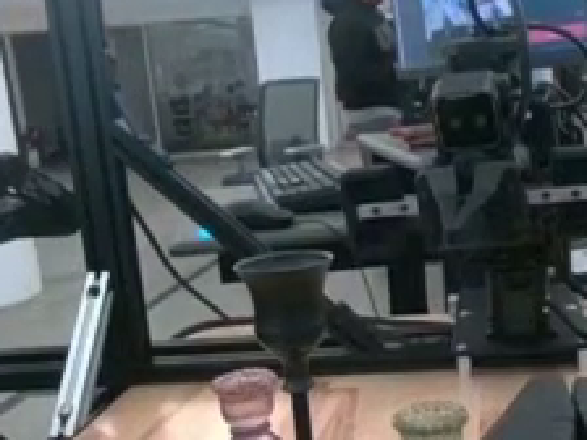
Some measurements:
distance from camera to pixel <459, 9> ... 129 centimetres
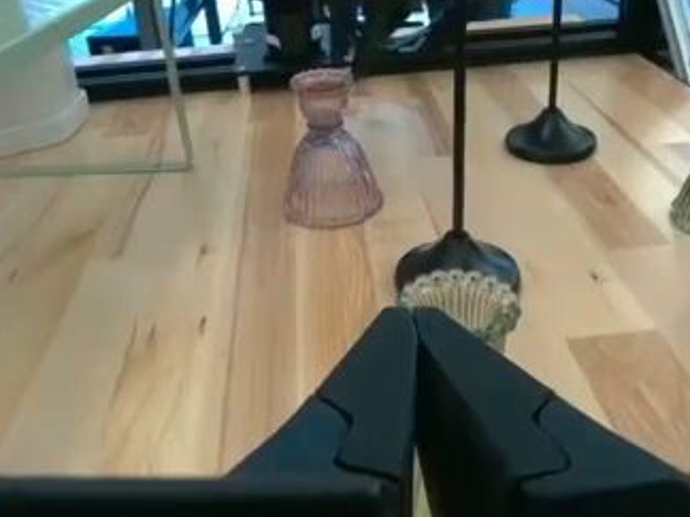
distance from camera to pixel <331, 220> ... 46 centimetres
